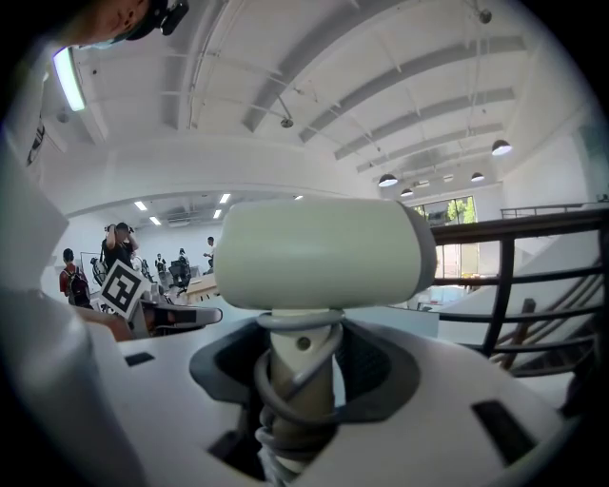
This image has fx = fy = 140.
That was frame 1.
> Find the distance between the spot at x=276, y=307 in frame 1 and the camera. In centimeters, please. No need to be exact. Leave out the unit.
8
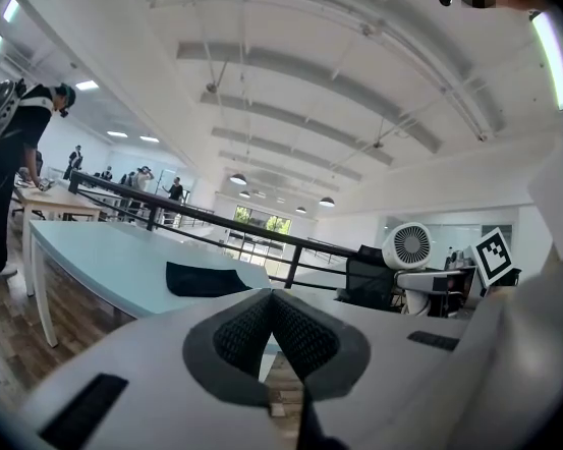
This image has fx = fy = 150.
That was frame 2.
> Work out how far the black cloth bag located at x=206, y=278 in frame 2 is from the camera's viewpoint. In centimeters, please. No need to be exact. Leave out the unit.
62
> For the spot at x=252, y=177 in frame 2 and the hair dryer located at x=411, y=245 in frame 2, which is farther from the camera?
spot at x=252, y=177 in frame 2
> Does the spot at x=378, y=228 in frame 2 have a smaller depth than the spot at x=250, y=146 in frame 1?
Nope.
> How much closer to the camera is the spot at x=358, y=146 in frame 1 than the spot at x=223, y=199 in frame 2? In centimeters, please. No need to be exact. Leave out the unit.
163
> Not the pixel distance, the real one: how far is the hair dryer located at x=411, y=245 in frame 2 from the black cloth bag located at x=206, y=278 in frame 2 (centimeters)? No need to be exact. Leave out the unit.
70
